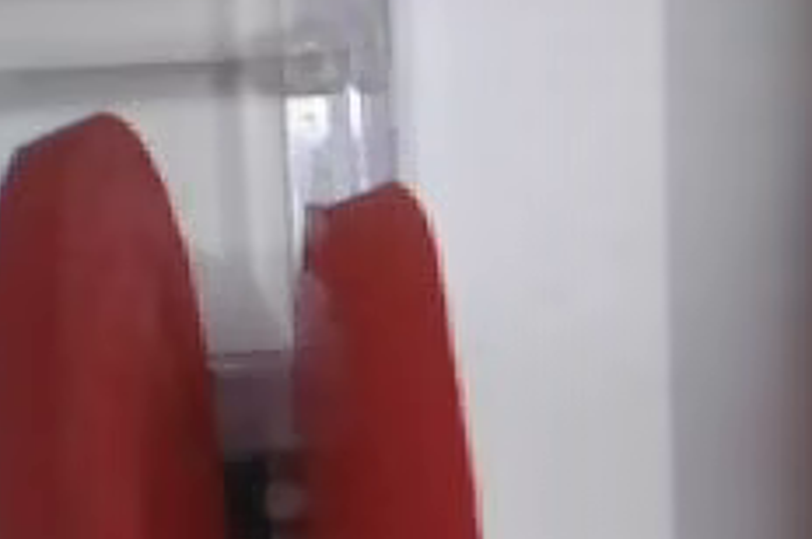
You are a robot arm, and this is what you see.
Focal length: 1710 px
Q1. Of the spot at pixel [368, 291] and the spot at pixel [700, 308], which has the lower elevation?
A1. the spot at pixel [700, 308]

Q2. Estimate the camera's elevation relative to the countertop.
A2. 220 mm

